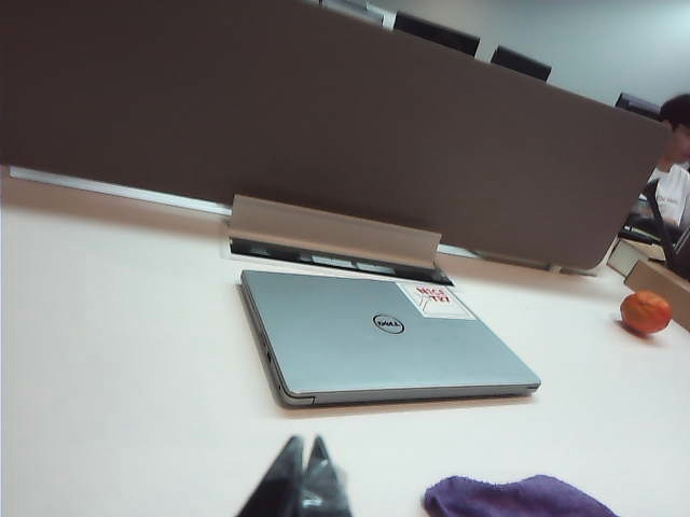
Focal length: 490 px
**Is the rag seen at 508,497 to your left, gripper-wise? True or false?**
false

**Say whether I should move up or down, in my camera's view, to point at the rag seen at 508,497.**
That's a move down.

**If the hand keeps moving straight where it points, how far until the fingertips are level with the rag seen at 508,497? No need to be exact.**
19 centimetres forward.

